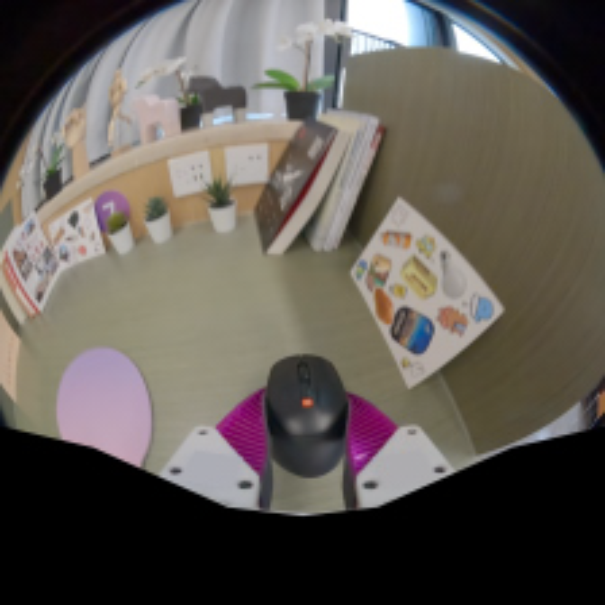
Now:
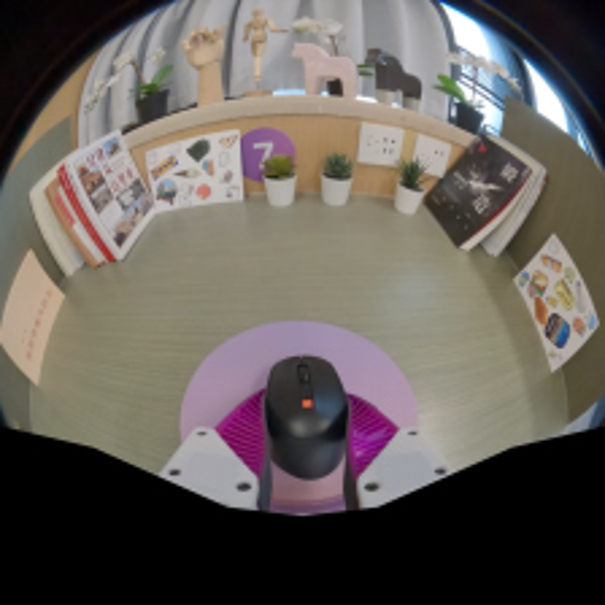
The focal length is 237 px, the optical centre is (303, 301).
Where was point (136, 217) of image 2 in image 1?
[48, 277]
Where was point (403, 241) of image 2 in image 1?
[200, 264]
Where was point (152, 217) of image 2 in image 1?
[58, 274]
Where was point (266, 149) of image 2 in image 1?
[110, 208]
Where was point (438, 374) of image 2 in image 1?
[178, 389]
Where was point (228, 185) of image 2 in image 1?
[94, 242]
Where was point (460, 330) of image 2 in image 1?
[217, 347]
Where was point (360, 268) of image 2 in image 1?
[148, 300]
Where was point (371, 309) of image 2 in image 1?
[142, 334]
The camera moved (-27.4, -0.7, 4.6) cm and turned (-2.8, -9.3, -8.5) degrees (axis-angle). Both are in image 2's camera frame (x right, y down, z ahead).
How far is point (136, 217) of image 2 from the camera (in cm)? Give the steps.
Match in image 1: (48, 277)
Lens distortion: too large to triangulate
Estimated depth ≈ 36.7 cm
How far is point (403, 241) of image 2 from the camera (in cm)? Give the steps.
Match in image 1: (200, 264)
Lens distortion: too large to triangulate
Estimated depth ≈ 36.5 cm
